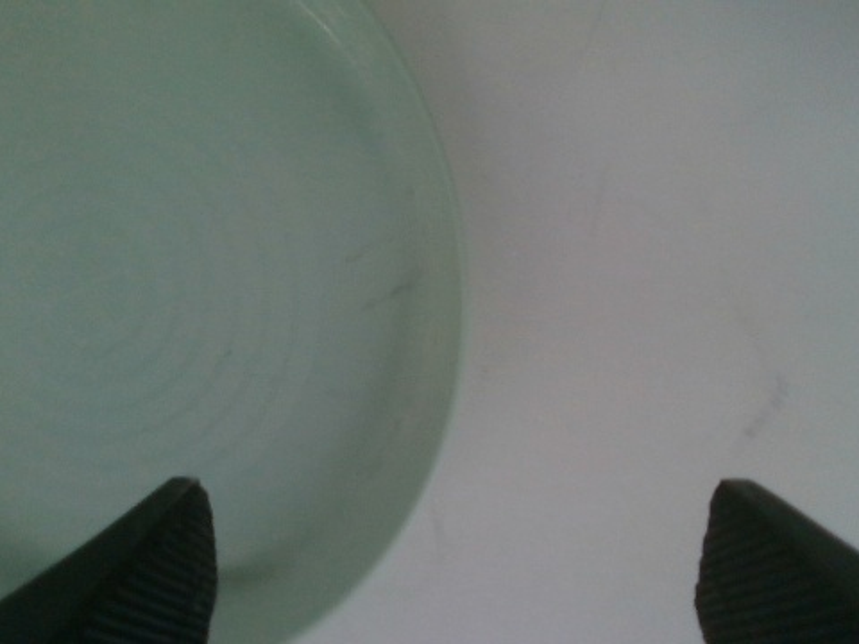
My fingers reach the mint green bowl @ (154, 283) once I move 7 cm to the left, 1 cm up and 8 cm forward.
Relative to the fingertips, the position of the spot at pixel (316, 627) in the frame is lower.
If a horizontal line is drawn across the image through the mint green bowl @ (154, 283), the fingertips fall below it.
